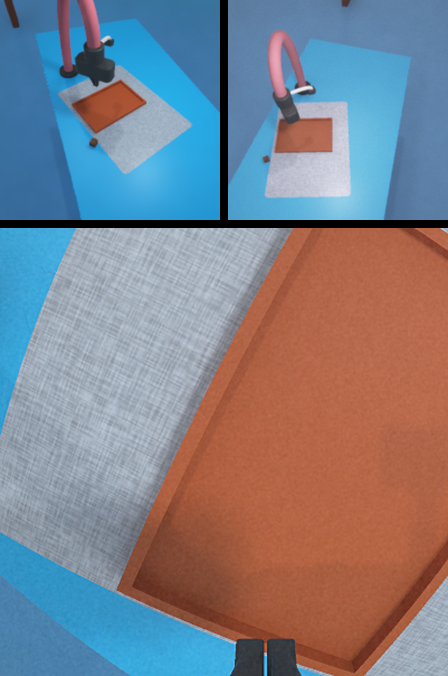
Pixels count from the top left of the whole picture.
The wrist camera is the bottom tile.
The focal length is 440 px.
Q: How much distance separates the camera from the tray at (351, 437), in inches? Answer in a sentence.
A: The range from the camera to the tray at (351, 437) is 8.9 in.
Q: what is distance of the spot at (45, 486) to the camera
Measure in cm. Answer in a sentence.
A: In this image, the depth of the spot at (45, 486) is roughly 25.4 cm.
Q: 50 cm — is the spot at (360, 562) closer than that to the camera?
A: Yes
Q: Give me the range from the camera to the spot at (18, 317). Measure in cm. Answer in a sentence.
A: From where the picture was taken, the spot at (18, 317) is about 22.4 cm away.
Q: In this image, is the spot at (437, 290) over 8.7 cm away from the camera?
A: Yes
